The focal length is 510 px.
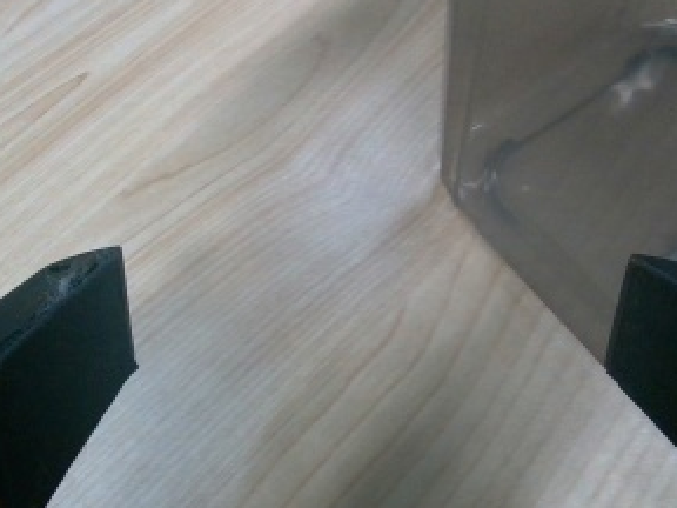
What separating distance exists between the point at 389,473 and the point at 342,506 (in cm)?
1.5

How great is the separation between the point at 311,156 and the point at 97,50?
104 millimetres

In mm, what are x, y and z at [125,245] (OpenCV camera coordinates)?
(-69, -3, 163)

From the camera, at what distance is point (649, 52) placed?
19.2 centimetres

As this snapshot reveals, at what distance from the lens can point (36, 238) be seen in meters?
0.165

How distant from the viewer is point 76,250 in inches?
6.43

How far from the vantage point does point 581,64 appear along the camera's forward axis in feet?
0.625

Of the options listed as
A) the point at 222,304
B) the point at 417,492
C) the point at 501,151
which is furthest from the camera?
the point at 501,151

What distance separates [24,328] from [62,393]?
0.012m

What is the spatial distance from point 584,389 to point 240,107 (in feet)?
0.475

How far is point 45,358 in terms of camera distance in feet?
0.219

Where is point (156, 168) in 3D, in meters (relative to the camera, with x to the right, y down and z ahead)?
(-0.064, -0.030, 0.176)

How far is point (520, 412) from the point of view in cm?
13.8

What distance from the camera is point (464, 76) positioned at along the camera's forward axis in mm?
190

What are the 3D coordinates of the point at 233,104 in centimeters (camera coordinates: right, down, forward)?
(-3.9, -5.5, 18.7)

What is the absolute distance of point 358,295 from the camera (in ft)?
0.504

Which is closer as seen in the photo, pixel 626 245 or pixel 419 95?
pixel 626 245

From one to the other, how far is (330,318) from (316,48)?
11.0 cm

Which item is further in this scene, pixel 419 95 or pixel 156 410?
pixel 419 95

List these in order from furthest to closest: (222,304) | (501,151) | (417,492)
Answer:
(501,151), (222,304), (417,492)

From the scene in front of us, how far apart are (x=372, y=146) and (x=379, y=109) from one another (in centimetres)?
1.7

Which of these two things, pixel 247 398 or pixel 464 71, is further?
pixel 464 71

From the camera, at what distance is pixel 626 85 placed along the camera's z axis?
186mm
